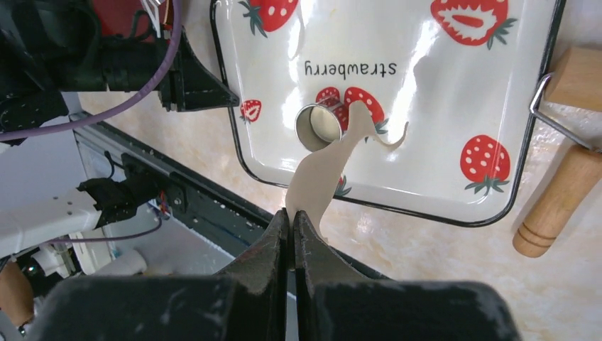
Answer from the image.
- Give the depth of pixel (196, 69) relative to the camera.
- 0.377 meters
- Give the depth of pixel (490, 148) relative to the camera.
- 0.298 meters
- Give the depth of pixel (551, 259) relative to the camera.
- 0.314 meters
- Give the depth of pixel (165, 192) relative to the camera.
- 0.648 meters
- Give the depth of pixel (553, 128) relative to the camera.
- 0.268 meters
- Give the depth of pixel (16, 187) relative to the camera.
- 0.718 meters
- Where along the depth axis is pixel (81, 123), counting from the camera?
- 0.289 meters
